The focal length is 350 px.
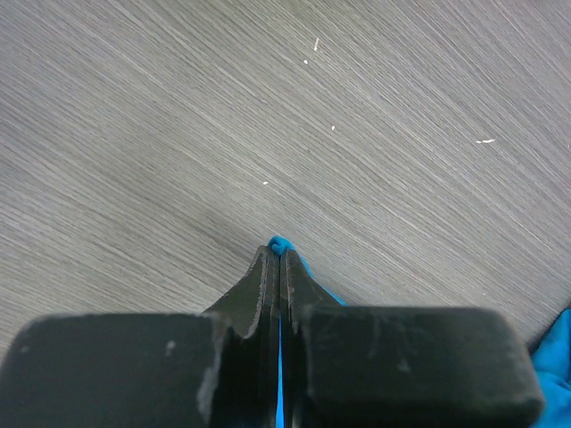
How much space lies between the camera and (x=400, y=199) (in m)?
0.303

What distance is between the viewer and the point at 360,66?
28.8 centimetres

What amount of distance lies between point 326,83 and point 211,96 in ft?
0.303

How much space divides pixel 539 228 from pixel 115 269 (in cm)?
39.3

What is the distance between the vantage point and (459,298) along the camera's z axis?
325mm

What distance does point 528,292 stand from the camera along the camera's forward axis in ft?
1.152

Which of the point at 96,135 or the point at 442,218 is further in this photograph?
the point at 442,218

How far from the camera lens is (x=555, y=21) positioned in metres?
0.354

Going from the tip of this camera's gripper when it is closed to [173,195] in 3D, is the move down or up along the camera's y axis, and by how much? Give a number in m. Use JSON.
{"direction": "up", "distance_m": 0.032}

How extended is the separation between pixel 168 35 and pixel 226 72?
0.046 m

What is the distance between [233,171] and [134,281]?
0.339ft

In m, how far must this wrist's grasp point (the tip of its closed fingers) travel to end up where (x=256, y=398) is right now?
0.087

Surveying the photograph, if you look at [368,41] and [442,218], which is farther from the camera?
[442,218]

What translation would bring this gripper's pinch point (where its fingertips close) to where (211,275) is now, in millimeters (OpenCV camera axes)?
(-51, 26, 106)

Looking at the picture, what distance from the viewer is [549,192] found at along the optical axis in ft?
1.170

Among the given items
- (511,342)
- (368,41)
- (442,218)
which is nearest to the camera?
(511,342)

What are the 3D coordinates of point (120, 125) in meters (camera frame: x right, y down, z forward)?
(-0.112, -0.061, 0.235)

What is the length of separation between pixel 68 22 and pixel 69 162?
9.0cm

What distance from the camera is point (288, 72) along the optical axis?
27.0cm

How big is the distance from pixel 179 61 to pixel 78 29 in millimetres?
65

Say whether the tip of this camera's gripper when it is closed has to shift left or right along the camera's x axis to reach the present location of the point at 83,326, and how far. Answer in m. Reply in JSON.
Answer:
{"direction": "left", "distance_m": 0.016}

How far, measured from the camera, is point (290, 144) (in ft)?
0.891

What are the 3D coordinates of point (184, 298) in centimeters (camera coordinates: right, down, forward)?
(-7.3, 5.9, 25.0)

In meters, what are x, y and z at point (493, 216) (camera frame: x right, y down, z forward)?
(0.200, 0.000, 0.335)

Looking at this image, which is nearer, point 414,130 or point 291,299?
point 291,299

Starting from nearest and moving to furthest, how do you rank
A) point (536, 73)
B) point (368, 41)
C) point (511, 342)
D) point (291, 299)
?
point (511, 342) < point (291, 299) < point (368, 41) < point (536, 73)

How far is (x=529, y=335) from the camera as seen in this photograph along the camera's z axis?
35.3 cm
